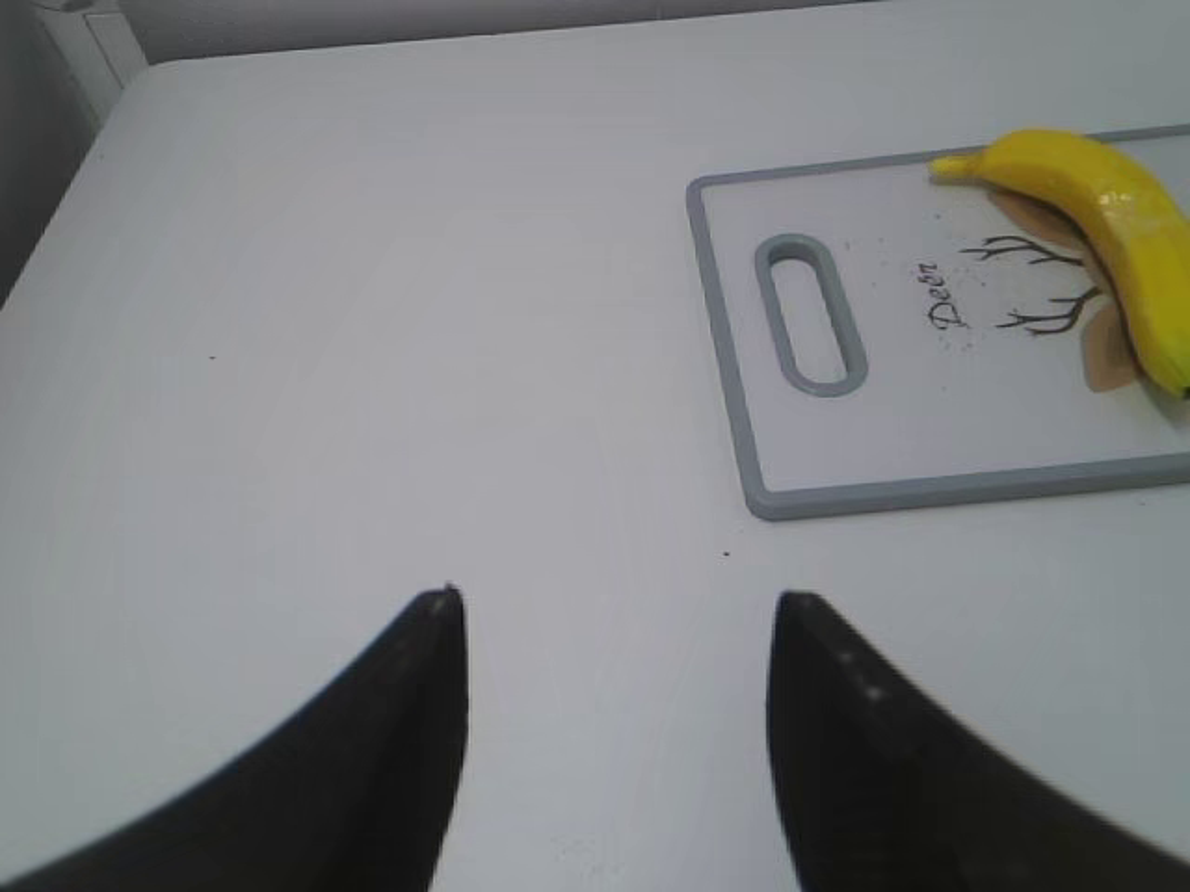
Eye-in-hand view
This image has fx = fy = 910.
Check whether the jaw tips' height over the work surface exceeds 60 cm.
no
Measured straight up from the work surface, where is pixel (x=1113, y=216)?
3.2 cm
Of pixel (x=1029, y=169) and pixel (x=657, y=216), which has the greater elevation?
pixel (x=1029, y=169)
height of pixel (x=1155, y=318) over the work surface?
2.9 cm
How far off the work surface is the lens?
33.7 cm
